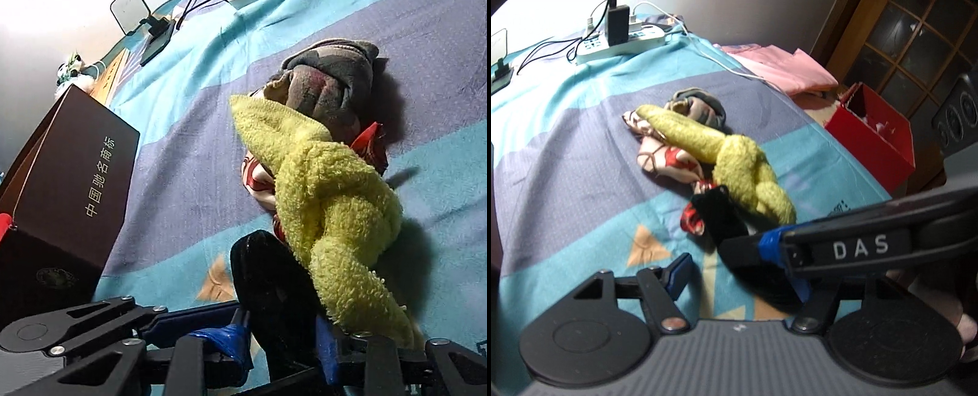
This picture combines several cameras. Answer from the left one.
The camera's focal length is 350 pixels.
distant one of the dark brown box at x=67, y=208, the surface at x=365, y=264: The dark brown box at x=67, y=208
Euclidean the surface at x=386, y=390–the dark brown box at x=67, y=208: 30.5 cm
the surface at x=386, y=390 z-depth: 5.9 cm
3D dist the surface at x=448, y=121 to the surface at x=217, y=343: 15.9 cm
nearest pick (the surface at x=448, y=121, the surface at x=133, y=283): The surface at x=448, y=121
